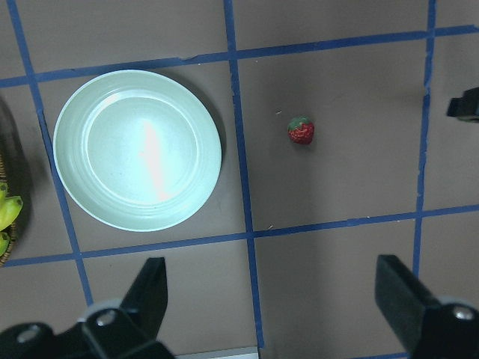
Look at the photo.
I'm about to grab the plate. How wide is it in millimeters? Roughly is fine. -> The estimated width of the plate is 196 millimeters.
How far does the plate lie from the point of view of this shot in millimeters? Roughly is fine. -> Relative to the camera, the plate sits at a depth of 435 millimeters.
